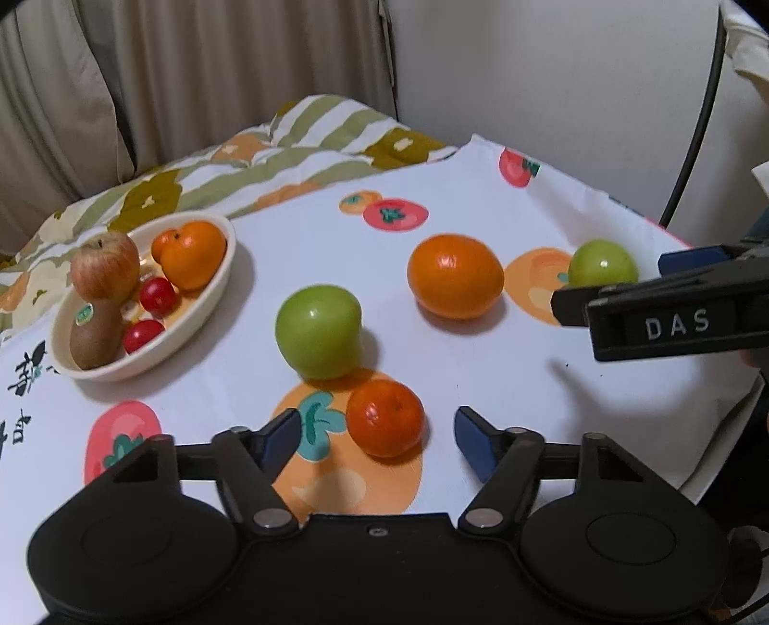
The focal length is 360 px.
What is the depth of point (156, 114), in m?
0.898
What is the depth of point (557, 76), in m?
0.572
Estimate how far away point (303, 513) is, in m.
0.158
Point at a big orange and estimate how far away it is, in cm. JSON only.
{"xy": [454, 275], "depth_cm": 20.0}
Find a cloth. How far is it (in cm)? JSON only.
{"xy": [298, 241], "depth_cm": 30.6}
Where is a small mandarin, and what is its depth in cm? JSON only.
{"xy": [386, 417], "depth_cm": 16.0}
